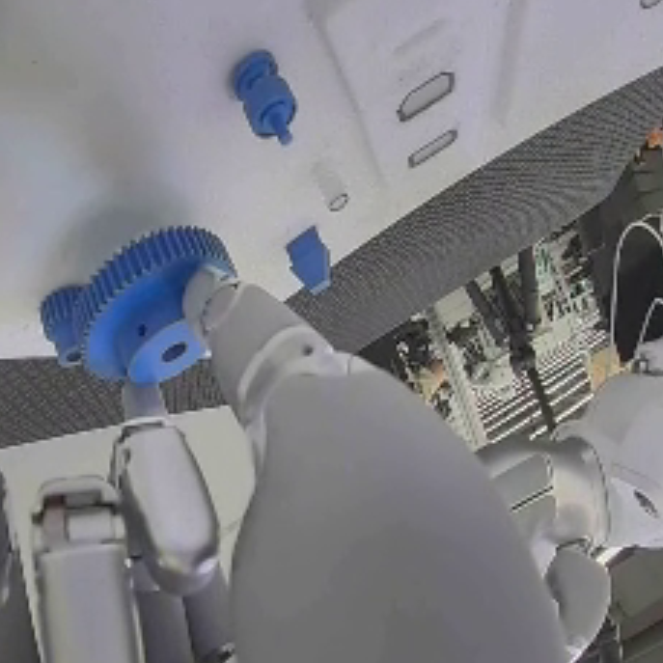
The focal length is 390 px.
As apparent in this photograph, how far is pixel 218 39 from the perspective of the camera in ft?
0.307

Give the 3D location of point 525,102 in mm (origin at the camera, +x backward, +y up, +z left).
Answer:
(-188, 98, -103)

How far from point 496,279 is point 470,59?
0.699 meters

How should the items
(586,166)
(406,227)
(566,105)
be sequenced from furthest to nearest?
(586,166), (406,227), (566,105)

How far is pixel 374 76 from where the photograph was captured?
0.415 feet

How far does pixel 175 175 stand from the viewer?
12.6 cm

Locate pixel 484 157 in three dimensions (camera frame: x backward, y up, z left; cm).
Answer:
(-23.3, 8.8, -9.6)

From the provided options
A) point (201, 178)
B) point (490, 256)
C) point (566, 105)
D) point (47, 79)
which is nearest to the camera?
point (47, 79)

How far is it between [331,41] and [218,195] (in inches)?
2.60

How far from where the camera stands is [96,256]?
13.3cm

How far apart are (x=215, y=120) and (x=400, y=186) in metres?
0.123

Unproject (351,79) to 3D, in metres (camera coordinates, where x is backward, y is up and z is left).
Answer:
(-0.124, 0.067, -0.008)

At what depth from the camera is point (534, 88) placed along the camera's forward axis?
0.178 m

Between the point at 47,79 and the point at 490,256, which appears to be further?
the point at 490,256

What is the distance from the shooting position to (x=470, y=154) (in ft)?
0.714

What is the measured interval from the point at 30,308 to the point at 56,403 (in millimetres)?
127

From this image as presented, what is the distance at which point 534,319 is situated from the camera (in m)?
0.698

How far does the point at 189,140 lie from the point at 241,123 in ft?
0.059

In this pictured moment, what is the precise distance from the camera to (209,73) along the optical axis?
0.332 feet

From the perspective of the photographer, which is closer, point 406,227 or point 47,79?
point 47,79

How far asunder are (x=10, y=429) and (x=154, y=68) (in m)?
0.237

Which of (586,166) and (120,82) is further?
(586,166)

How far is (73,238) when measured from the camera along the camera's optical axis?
118 mm
